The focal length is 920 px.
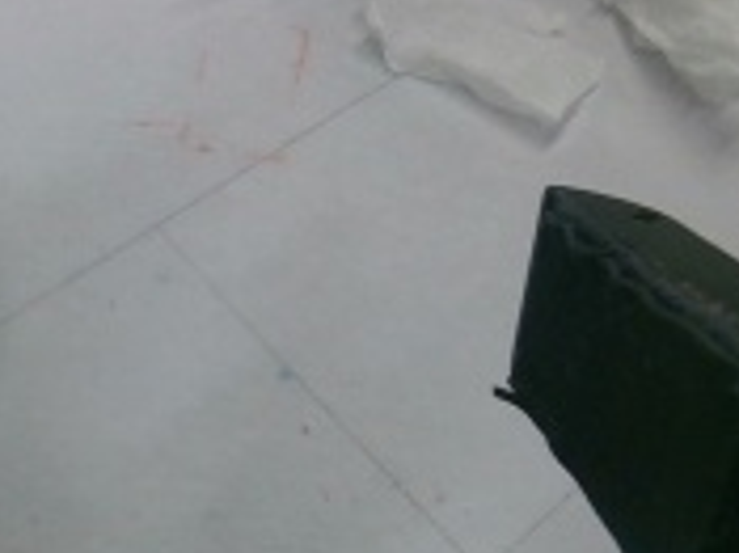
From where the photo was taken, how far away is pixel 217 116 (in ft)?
0.682

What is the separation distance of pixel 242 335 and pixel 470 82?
86 millimetres

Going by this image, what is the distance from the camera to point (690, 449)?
0.088 metres

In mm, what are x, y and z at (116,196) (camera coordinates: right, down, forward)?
(-54, -17, 191)

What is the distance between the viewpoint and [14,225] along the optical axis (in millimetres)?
182

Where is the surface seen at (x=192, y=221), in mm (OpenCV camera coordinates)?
(-38, -12, 191)

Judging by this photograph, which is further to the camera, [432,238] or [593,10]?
[593,10]

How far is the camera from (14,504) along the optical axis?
15.1 centimetres

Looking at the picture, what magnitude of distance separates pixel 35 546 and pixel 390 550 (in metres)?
0.062

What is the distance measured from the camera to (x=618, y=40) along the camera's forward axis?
0.790 ft

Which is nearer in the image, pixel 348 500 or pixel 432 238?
pixel 348 500

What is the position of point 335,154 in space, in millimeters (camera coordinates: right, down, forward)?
(-8, -27, 208)

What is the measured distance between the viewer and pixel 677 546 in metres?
0.090

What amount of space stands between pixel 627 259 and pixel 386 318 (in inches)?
3.67

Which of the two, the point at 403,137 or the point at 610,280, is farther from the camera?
the point at 403,137

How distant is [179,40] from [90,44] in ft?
0.070

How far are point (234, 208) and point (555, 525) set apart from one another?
8.8 centimetres

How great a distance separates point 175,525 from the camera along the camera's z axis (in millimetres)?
156

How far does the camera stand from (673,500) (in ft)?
0.295

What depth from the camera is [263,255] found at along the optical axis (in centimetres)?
19.0

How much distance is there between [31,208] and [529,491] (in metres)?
0.113

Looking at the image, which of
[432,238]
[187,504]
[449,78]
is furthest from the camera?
[449,78]

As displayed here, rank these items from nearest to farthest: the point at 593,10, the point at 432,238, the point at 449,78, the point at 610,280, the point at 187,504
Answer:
the point at 610,280 → the point at 187,504 → the point at 432,238 → the point at 449,78 → the point at 593,10
